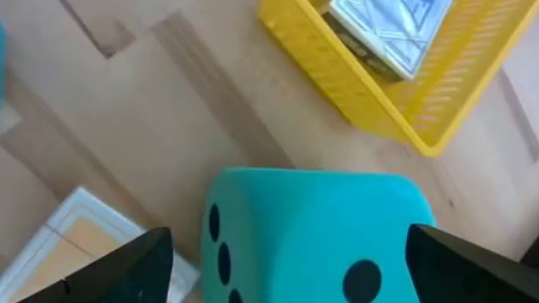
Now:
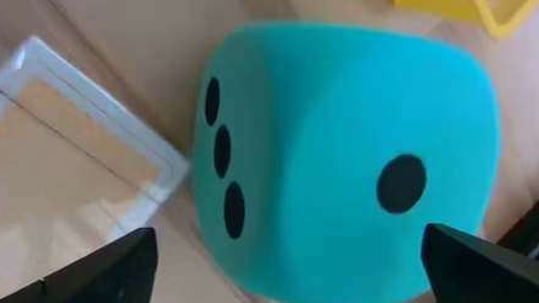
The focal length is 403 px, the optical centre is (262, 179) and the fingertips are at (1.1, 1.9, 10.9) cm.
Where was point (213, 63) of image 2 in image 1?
[213, 192]
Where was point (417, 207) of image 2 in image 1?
[377, 299]
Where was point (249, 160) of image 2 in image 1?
[246, 273]
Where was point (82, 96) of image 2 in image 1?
[115, 228]
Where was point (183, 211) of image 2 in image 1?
out of view
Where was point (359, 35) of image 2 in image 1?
[318, 177]
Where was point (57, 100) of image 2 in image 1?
[97, 233]
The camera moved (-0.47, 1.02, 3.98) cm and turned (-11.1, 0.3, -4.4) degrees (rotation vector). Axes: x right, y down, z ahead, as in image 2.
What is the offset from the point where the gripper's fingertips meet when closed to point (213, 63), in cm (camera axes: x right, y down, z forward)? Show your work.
Match in image 1: (213, 192)
Lens distortion: small
Without the rotation = (213, 192) rotated by (11.1, -0.3, 4.4) degrees = (212, 109)
Disparity in y = 109 − 63 = 46 px
Pixels from centre = 109 − 179 = -70 px
Depth = (focal length × move down − pixels from centre × move ahead) ÷ disparity = (403 × 1.02 − (-70) × 3.98) ÷ 46 = (411.06 − (-278.6)) ÷ 46 = 689.66 ÷ 46 = 15.0 cm
Right of the camera = (x − centre x) × depth ÷ focal length = (213 − 262) × 15.0 ÷ 403 = -1.8 cm
Down from the camera = (y − centre y) × depth ÷ focal length = (63 − 179) × 15.0 ÷ 403 = -4.3 cm
Offset = (right, down, depth) − fingertips = (-1.8, -4.3, 15.0) − (1.1, 1.9, 10.9) = (-2.9, -6.2, 4.1) cm
Is that point where the fingertips would close? no
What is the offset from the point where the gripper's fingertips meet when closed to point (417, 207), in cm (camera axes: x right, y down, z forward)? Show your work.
Match in image 1: (377, 299)
Lens distortion: small
Without the rotation = (377, 299) rotated by (11.1, -0.3, 4.4) degrees = (364, 226)
Disparity in x = 364 − 417 = -53 px
Pixels from centre = 364 − 262 = 102 px
Depth = (focal length × move right − pixels from centre × move ahead) ÷ disparity = (403 × (-0.47) − 102 × 3.98) ÷ (-53) = (-189.41 − 405.96) ÷ (-53) = -595.37 ÷ (-53) = 11.2 cm
Right of the camera = (x − centre x) × depth ÷ focal length = (417 − 262) × 11.2 ÷ 403 = 4.3 cm
Down from the camera = (y − centre y) × depth ÷ focal length = (207 − 179) × 11.2 ÷ 403 = 0.8 cm
Offset = (right, down, depth) − fingertips = (4.3, 0.8, 11.2) − (1.1, 1.9, 10.9) = (3.2, -1.1, 0.3) cm
Is that point where the fingertips would close? maybe
